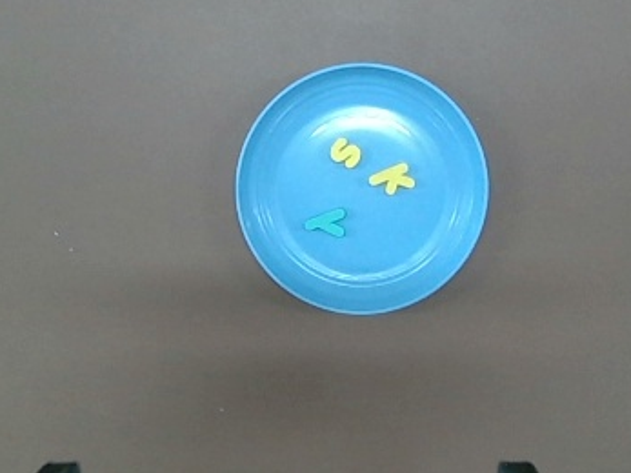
Question: Estimate depth: pixel (546, 22). Use a full sentence.
Answer: From the viewpoint of this photo, pixel (546, 22) is 0.55 m away.

Question: At what distance from the camera does pixel (428, 117) appear? Use a full sentence.
Answer: The camera depth at pixel (428, 117) is 0.55 m.

Question: Looking at this photo, what's the depth of pixel (144, 326)? Use a full sentence.
Answer: From the viewpoint of this photo, pixel (144, 326) is 0.60 m away.

Question: Kindly provide the distance between pixel (153, 321) and pixel (17, 291). Use a full sentence.
Answer: Pixel (17, 291) lies at a distance from pixel (153, 321) of about 0.12 m.

